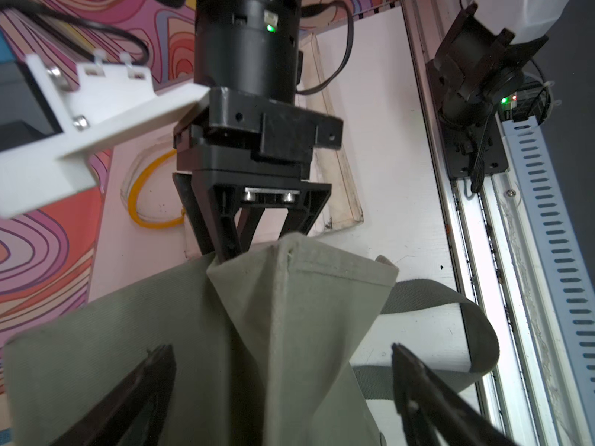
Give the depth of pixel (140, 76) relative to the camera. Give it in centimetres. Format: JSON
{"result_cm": 10.4}
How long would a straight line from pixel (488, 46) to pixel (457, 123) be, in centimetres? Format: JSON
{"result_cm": 12.1}
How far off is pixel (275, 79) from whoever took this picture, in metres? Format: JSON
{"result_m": 0.120}
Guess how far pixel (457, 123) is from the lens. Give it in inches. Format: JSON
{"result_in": 14.9}
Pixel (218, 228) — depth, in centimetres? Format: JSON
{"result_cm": 11.0}
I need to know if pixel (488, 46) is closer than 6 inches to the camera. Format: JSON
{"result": false}
